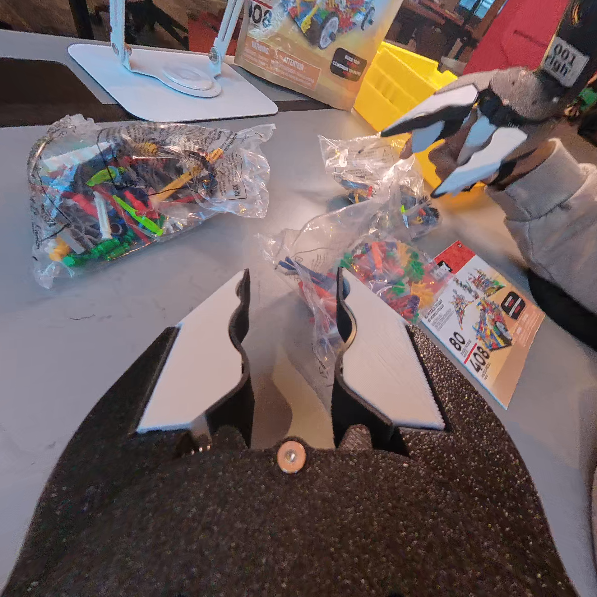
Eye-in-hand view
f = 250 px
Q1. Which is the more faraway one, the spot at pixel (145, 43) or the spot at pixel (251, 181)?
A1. spot at pixel (145, 43)

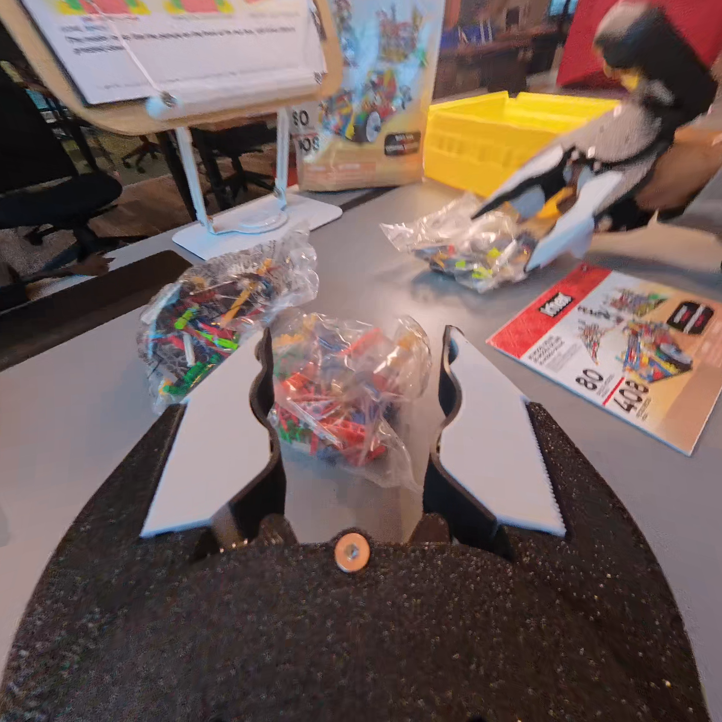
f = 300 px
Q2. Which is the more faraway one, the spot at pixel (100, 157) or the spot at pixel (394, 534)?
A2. spot at pixel (100, 157)

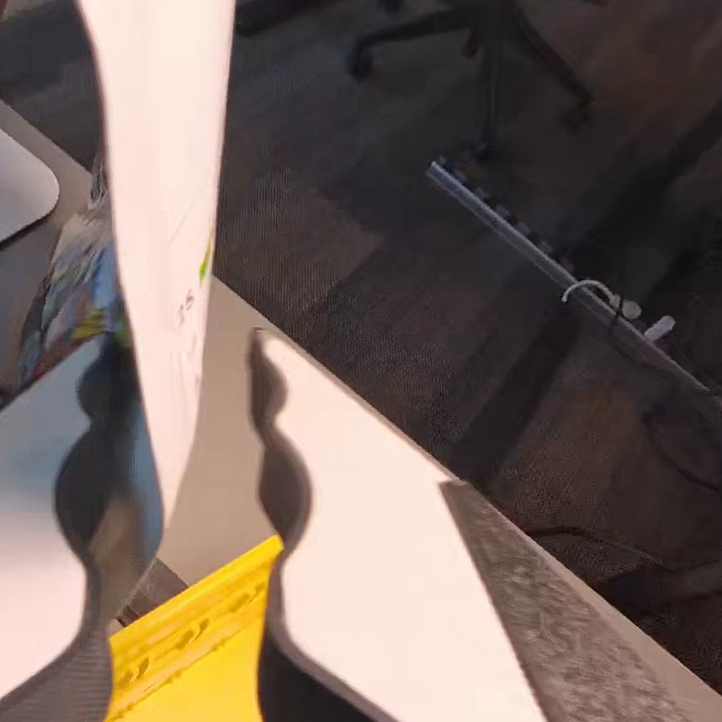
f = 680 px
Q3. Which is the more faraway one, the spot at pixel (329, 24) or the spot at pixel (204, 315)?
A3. spot at pixel (329, 24)

